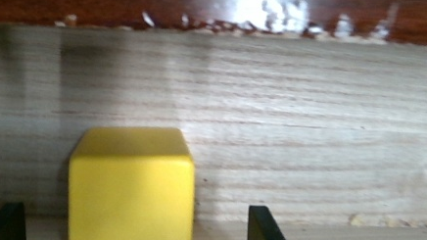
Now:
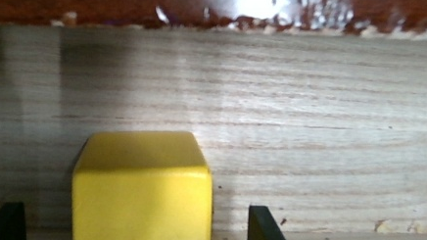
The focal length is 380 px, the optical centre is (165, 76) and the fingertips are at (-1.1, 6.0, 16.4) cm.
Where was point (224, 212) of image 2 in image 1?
[209, 203]
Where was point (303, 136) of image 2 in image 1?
[282, 134]
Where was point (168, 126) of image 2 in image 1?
[158, 123]
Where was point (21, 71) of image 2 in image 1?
[24, 69]
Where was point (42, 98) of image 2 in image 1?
[43, 94]
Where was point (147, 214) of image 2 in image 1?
[135, 197]
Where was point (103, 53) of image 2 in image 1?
[99, 54]
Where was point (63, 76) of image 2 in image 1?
[62, 75]
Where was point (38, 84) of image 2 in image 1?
[40, 82]
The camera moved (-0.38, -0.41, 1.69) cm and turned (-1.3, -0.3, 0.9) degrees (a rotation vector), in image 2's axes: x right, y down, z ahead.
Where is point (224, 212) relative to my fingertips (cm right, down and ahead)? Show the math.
Same point in image 1: (209, 203)
Lens distortion: small
Without the rotation = (209, 203) rotated by (1.3, 0.3, -0.9) degrees = (213, 193)
Shift in y = 193 - 212 = -19 px
Pixels from centre = 193 - 76 = 117 px
Depth = (focal length · move down - pixels from centre · move ahead) / shift = (380 · (-0.41) - 117 · 1.69) / (-19) = (-155.8 - 197.73) / (-19) = -353.53 / (-19) = 18.6 cm
Right of the camera = (x - centre x) · depth / focal length = (224 - 165) · 18.6 / 380 = 2.9 cm
Down from the camera = (y - centre y) · depth / focal length = (212 - 76) · 18.6 / 380 = 6.7 cm
Offset = (right, down, depth) - fingertips = (2.9, 6.7, 18.6) - (-1.1, 6.0, 16.4) = (4.0, 0.7, 2.2) cm
If I closed now, would that point be between the fingertips? no
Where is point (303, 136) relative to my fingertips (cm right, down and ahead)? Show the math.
Same point in image 1: (282, 134)
Lens distortion: small
Without the rotation = (282, 134) rotated by (1.3, 0.3, -0.9) degrees = (285, 123)
Shift in x = 285 - 303 = -18 px
Pixels from centre = 285 - 165 = 120 px
Depth = (focal length · move right - pixels from centre · move ahead) / shift = (380 · (-0.38) - 120 · 1.69) / (-18) = (-144.4 - 202.8) / (-18) = -347.2 / (-18) = 19.3 cm
Right of the camera = (x - centre x) · depth / focal length = (303 - 165) · 19.3 / 380 = 7.0 cm
Down from the camera = (y - centre y) · depth / focal length = (136 - 76) · 19.3 / 380 = 3.0 cm
Offset = (right, down, depth) - fingertips = (7.0, 3.0, 19.3) - (-1.1, 6.0, 16.4) = (8.1, -3.0, 2.9) cm
If I closed now, would that point be between the fingertips? no
